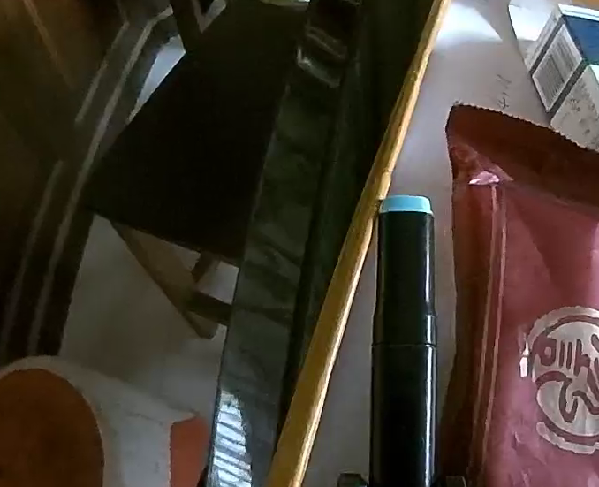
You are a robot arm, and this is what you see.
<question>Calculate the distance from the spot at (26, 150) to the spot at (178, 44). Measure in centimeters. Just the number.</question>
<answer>62</answer>
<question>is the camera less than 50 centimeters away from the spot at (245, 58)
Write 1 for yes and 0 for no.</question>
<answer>0</answer>
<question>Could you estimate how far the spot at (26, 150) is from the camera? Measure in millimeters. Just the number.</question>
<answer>917</answer>
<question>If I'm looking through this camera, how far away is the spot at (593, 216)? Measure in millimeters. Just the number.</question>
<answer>148</answer>
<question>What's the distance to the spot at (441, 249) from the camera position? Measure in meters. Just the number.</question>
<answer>0.17</answer>
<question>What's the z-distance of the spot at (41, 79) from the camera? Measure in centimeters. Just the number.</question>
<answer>93</answer>
